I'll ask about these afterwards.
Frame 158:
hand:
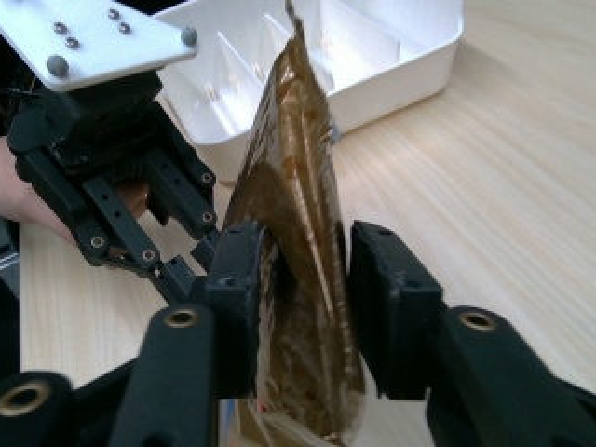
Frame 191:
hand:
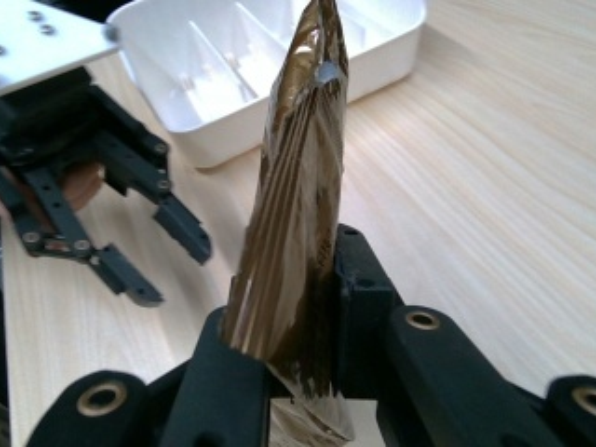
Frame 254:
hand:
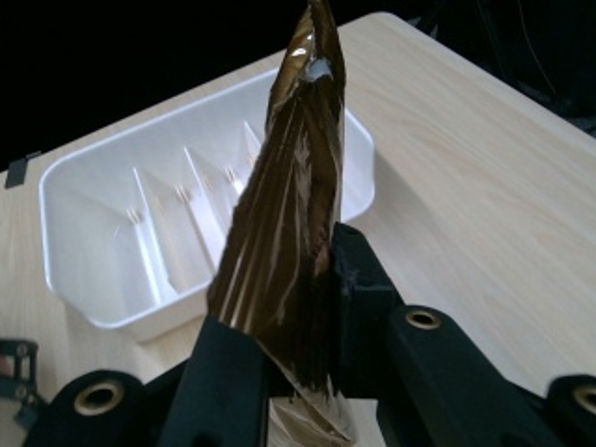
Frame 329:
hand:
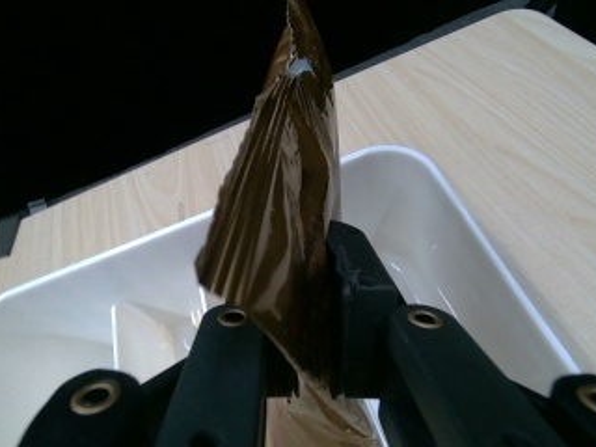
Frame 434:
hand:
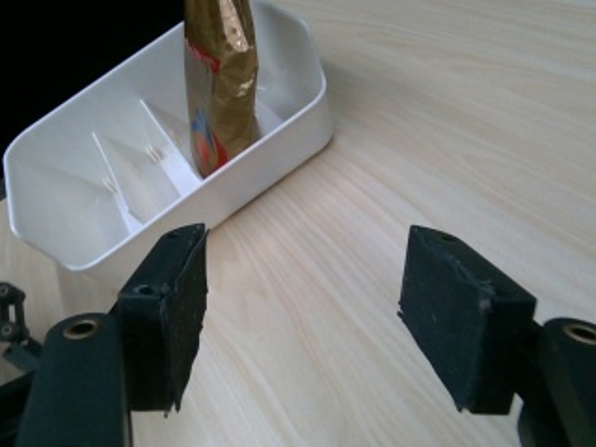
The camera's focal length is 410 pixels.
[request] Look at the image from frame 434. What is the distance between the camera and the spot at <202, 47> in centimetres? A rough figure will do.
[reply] Around 27 centimetres
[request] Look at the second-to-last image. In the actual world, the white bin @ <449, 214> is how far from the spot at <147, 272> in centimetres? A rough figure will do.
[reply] Around 15 centimetres
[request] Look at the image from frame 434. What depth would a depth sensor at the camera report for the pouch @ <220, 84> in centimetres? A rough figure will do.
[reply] Around 26 centimetres
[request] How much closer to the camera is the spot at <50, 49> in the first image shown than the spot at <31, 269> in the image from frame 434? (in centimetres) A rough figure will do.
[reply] 22 centimetres
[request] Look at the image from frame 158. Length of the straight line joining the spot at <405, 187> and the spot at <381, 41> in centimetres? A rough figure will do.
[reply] Around 13 centimetres
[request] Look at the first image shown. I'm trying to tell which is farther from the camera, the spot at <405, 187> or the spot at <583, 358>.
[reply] The spot at <405, 187>
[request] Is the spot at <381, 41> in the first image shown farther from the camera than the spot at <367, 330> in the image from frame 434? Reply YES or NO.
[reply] YES
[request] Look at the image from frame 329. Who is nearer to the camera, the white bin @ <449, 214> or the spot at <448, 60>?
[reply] The white bin @ <449, 214>
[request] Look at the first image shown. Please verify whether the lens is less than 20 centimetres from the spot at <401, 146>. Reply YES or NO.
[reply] NO
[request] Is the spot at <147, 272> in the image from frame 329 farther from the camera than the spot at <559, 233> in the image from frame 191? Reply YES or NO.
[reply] NO
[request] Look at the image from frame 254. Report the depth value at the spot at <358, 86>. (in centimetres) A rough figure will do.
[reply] Around 47 centimetres
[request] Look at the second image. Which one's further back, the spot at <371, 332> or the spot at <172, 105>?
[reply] The spot at <172, 105>
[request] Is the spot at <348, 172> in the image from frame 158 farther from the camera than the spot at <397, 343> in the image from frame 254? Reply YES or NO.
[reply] YES
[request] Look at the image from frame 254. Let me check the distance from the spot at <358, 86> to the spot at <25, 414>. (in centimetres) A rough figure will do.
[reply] Around 43 centimetres
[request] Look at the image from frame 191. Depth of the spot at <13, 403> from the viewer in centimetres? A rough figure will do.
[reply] Around 24 centimetres
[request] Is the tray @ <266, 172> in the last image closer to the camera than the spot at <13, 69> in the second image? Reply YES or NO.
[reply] NO
